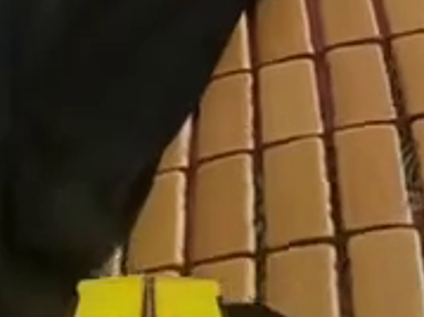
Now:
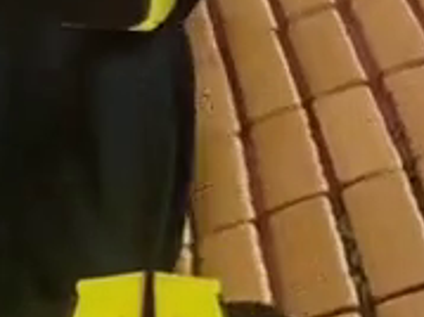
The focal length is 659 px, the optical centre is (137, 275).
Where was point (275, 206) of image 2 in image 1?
[207, 158]
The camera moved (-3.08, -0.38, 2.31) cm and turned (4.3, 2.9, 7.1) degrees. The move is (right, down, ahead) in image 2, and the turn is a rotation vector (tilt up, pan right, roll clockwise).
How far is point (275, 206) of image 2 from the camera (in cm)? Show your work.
Same point in image 1: (207, 158)
Lens distortion: small
Without the rotation = (207, 158) rotated by (-4.3, -2.9, -7.1) degrees = (161, 203)
Disparity in x = 161 - 275 = -114 px
Pixels from centre = 161 - 137 = 24 px
Depth = (focal length × move right - pixels from centre × move ahead) / disparity = (659 × (-3.08) - 24 × 2.31) / (-114) = (-2029.72 - 55.44) / (-114) = -2085.16 / (-114) = 18.3 cm
